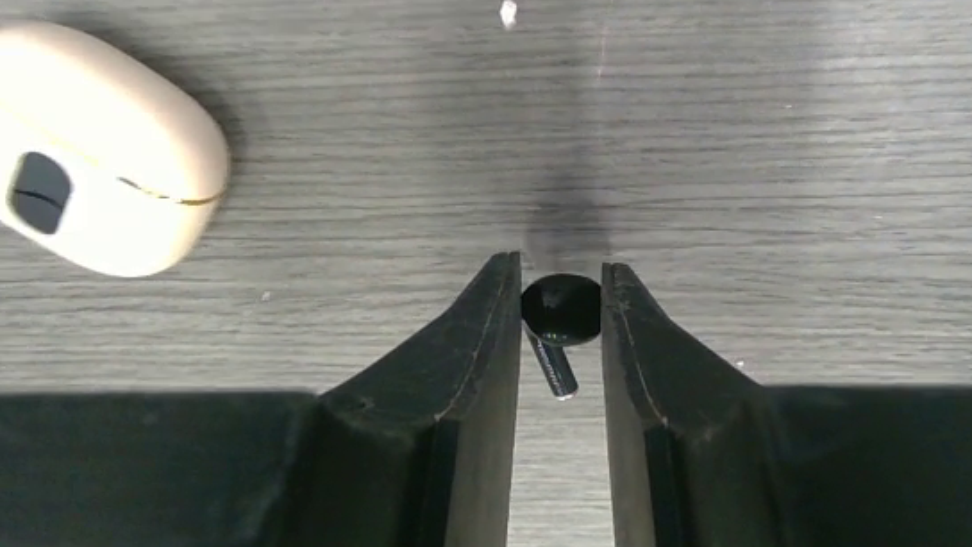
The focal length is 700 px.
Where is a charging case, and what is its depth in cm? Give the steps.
Position in the image: (111, 158)
Endpoints: (44, 245), (136, 62)
Span in the image = sqrt((136 - 44)^2 + (245 - 62)^2) = 205 px
Real span ≈ 4.3 cm
Distance from the camera = focal length * real span / span in the image = 700 * 4.3 / 205 = 14.7 cm
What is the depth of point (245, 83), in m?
0.151
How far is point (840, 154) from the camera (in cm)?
14.5
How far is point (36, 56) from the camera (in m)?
0.132
